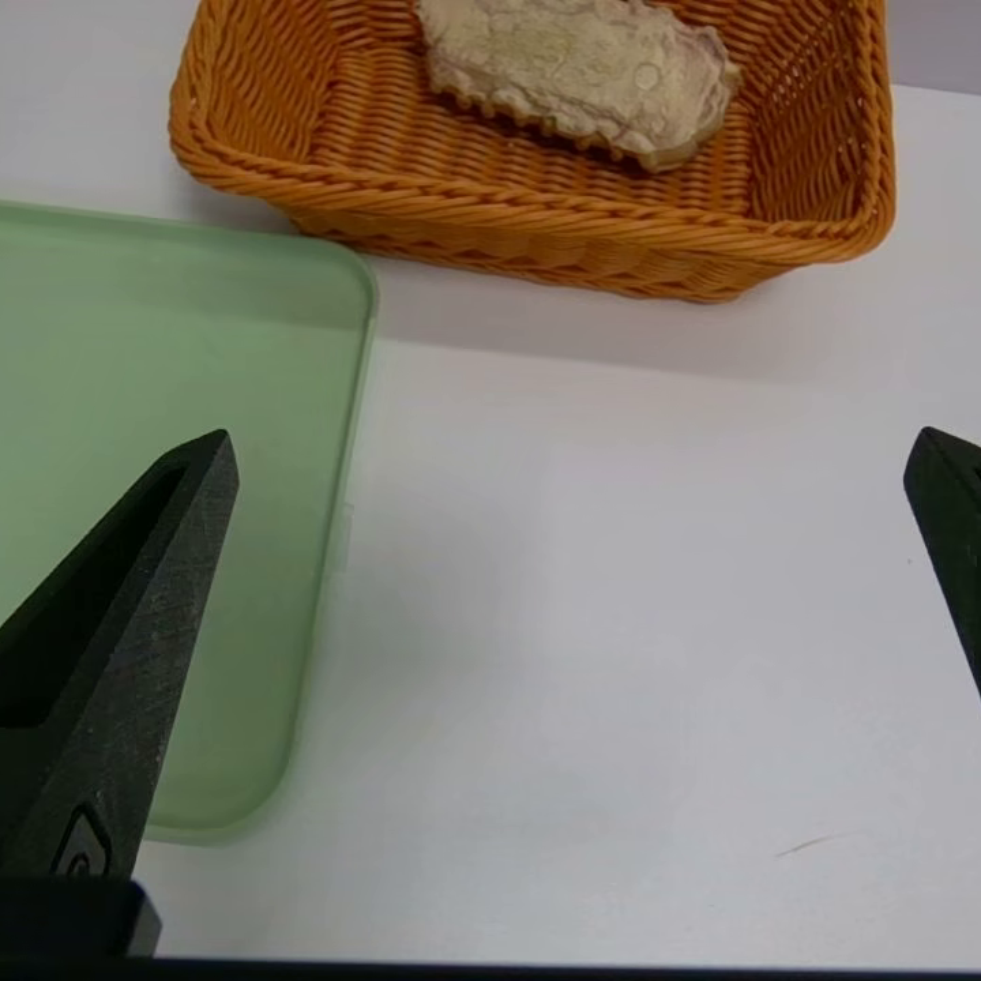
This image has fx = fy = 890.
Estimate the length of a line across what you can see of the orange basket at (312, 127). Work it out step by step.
Physical size ≈ 29.1 cm
Edges: (175, 150), (891, 150)
Size in pixels = 891 - 175 = 716 px
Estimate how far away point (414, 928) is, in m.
0.321
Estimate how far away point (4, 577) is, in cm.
36.1
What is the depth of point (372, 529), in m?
0.380
